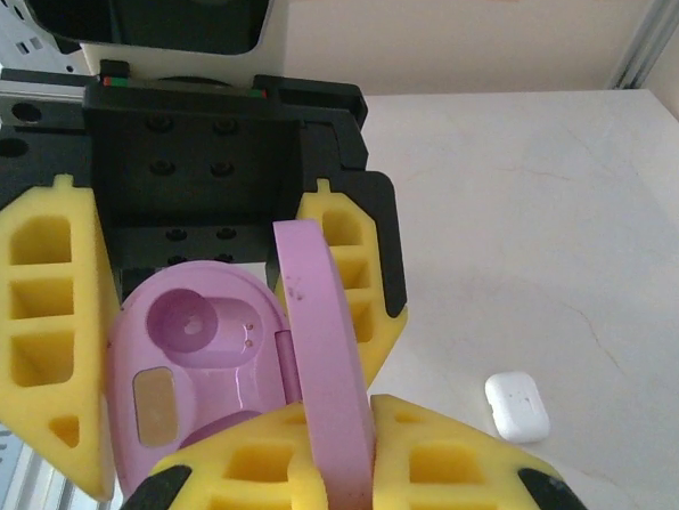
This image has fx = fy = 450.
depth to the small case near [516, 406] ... 373 mm.
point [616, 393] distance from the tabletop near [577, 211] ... 232 mm.
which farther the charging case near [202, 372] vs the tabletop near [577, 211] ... The tabletop.
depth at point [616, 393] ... 402 mm.
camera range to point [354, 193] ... 119 mm.
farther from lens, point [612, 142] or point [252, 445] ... Point [612, 142].
